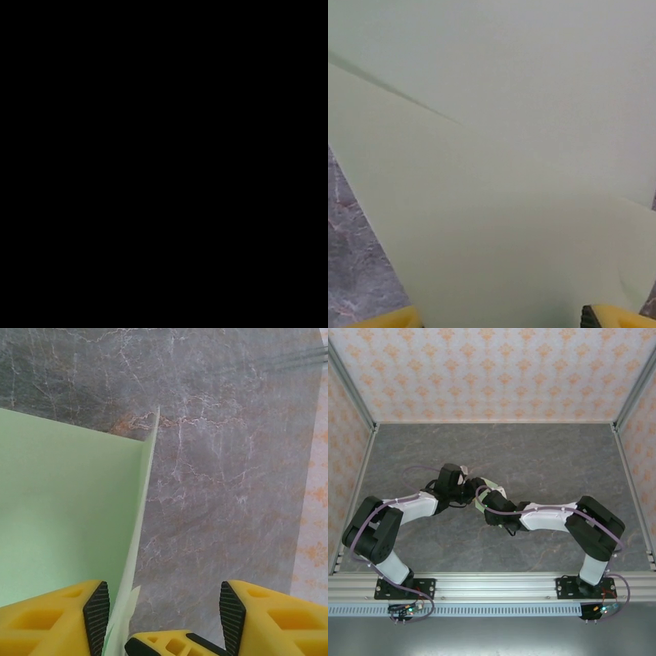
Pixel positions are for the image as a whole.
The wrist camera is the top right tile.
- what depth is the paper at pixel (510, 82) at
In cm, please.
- around 11.4 cm
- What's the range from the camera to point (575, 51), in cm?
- around 11.3 cm
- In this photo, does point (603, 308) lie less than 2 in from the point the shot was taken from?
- no
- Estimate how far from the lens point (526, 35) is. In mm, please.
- around 116 mm
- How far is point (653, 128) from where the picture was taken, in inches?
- around 4.3 in
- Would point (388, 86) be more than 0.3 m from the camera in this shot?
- no
